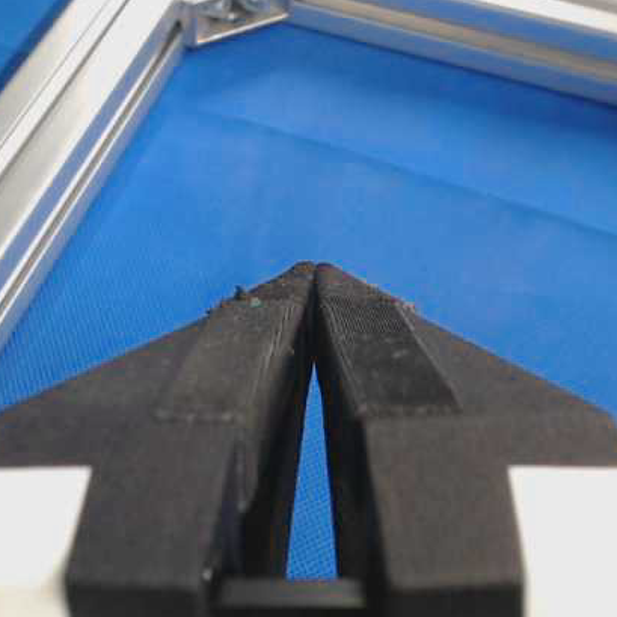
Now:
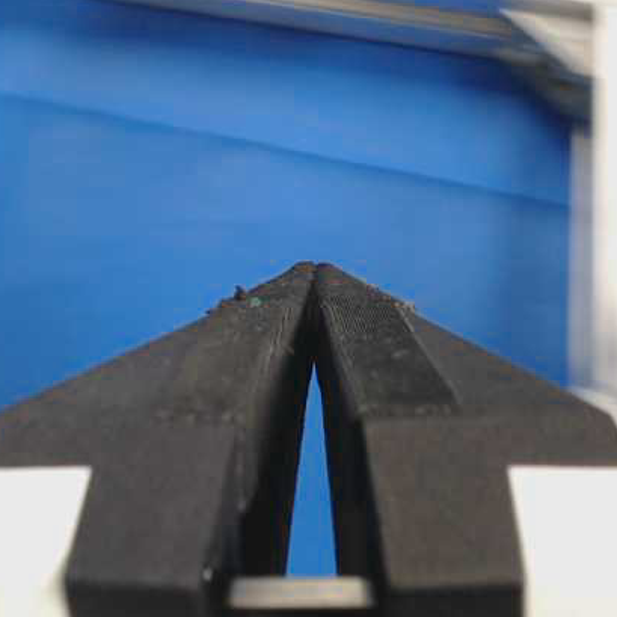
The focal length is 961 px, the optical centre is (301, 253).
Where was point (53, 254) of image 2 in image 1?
hidden
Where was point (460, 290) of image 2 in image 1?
out of view
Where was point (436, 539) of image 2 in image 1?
on the gripper
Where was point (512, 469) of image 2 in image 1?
on the gripper
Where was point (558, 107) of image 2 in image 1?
out of view
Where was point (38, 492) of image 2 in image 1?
on the gripper
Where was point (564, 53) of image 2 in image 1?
out of view
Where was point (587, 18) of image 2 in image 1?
out of view
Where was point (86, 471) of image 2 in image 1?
on the gripper
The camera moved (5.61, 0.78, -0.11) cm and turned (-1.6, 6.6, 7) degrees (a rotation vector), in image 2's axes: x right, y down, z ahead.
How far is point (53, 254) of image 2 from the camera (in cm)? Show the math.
In image 1: hidden, so can't triangulate
Depth by eye ≈ 27.0 cm
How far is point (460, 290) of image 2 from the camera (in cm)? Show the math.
In image 1: out of view, so can't triangulate
Depth by eye ≈ 27.1 cm
